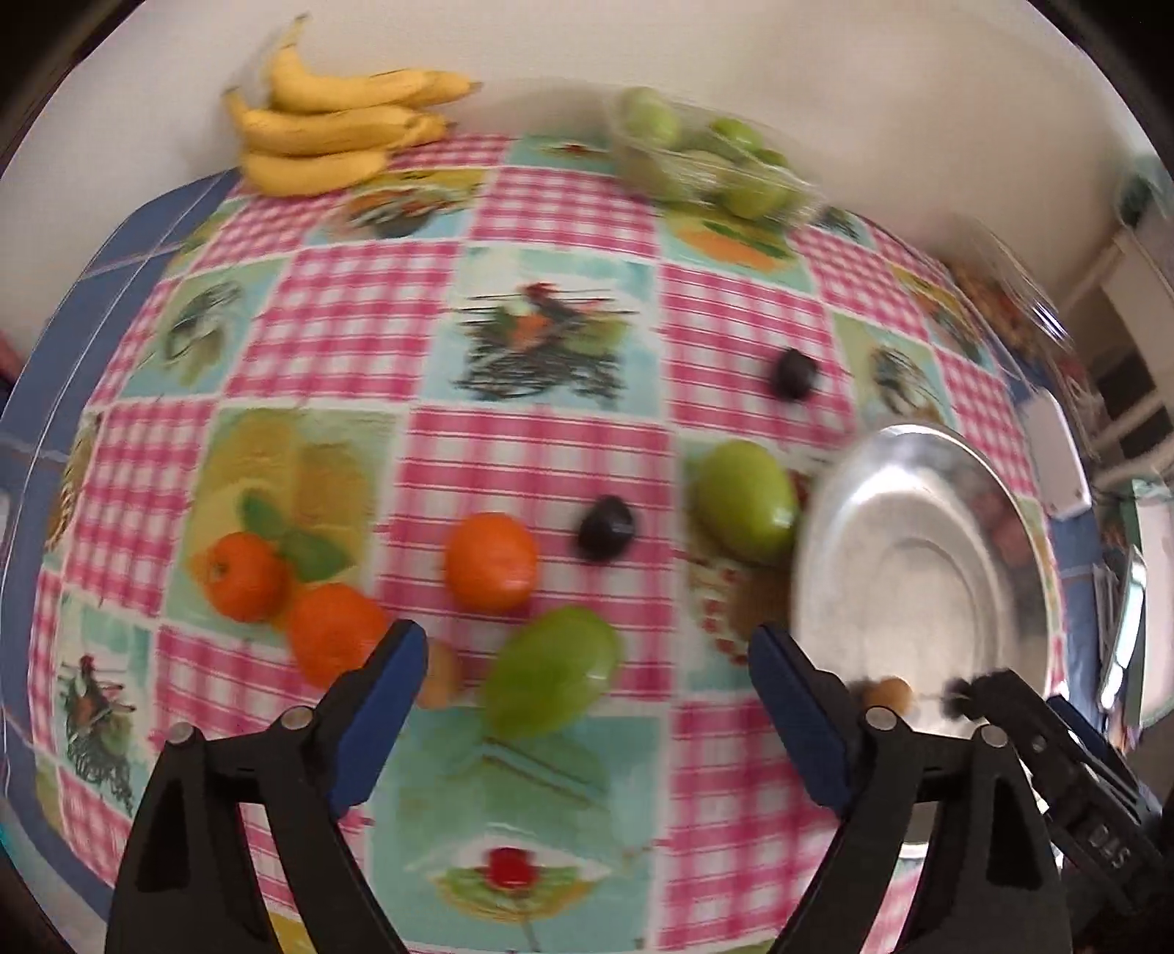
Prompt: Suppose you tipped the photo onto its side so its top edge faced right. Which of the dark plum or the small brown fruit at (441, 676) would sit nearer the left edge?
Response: the small brown fruit

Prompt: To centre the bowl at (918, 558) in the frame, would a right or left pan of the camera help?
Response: right

